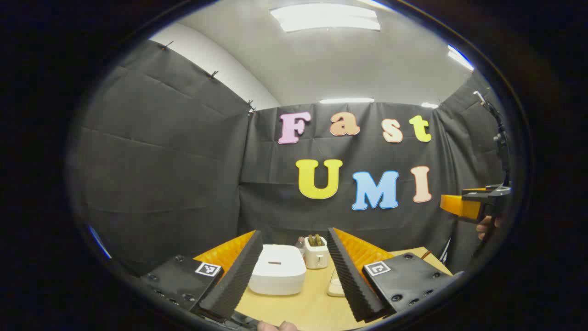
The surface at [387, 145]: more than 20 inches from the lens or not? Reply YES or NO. YES.
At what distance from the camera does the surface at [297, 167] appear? 47.2 inches.
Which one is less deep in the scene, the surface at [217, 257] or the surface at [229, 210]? The surface at [217, 257].
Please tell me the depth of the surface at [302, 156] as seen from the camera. 47.9 inches.
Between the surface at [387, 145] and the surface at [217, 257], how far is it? 50.0 inches.
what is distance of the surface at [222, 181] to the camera 42.5 inches.
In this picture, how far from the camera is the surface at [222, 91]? 42.6 inches.
